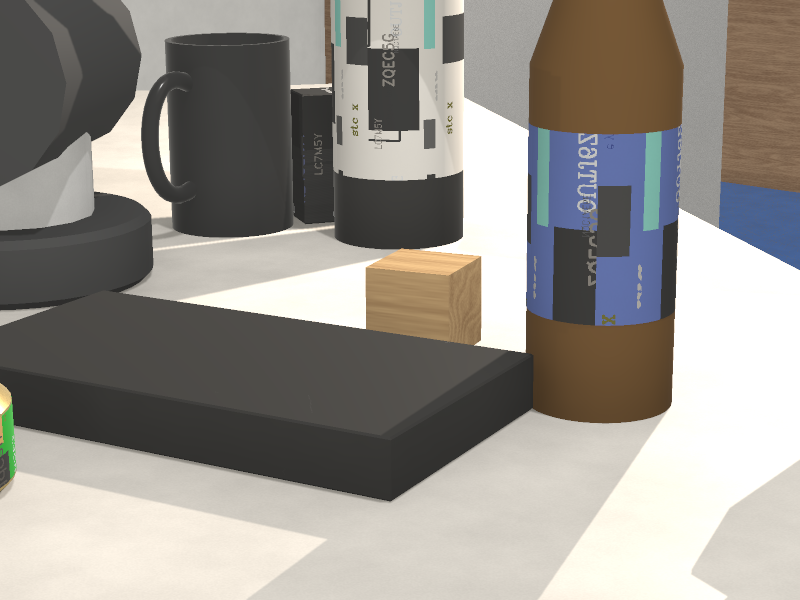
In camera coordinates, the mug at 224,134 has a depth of 98.3 centimetres.
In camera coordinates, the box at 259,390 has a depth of 63.6 centimetres.
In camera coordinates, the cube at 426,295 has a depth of 74.7 centimetres.
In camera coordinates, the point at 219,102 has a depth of 97.8 centimetres.
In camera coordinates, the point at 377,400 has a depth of 62.4 centimetres.
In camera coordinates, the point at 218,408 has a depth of 61.8 centimetres.
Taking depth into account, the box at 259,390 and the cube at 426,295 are 13.3 centimetres apart.
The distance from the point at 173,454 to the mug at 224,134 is 38.2 centimetres.
